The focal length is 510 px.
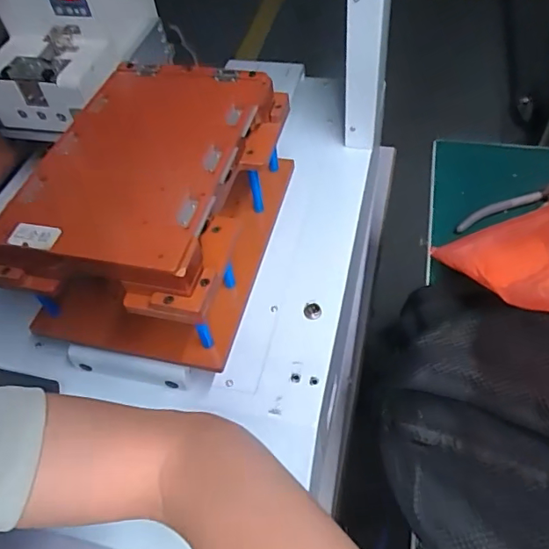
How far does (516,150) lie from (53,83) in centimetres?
53.0

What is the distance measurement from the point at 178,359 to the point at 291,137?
0.369 m

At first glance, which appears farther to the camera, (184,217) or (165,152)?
(165,152)

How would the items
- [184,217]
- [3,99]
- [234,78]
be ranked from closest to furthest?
[184,217] → [234,78] → [3,99]

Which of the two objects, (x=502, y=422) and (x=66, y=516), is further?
(x=502, y=422)

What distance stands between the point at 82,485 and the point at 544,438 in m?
0.325

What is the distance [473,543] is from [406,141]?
5.015ft

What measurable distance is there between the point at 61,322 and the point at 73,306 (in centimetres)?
2.0

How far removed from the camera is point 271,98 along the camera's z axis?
0.493 metres

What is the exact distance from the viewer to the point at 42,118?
565 millimetres

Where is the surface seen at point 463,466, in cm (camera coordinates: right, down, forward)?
(14.5, 14.8, 39.4)

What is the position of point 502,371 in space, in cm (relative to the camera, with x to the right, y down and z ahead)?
(18.2, 7.7, 40.6)

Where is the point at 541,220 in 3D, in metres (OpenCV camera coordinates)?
(0.207, -0.042, 0.389)

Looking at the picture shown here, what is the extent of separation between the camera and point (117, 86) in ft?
1.626

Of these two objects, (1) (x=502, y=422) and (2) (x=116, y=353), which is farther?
(2) (x=116, y=353)

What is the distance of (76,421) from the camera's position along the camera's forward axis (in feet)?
1.007

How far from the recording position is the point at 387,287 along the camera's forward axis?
107.5cm

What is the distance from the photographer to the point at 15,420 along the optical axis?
0.277m

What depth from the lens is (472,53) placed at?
1.687 metres

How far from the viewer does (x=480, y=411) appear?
405 mm

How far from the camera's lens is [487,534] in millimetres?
364

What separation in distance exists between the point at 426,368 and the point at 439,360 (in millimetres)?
13

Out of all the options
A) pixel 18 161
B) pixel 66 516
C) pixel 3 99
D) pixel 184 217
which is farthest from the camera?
pixel 18 161
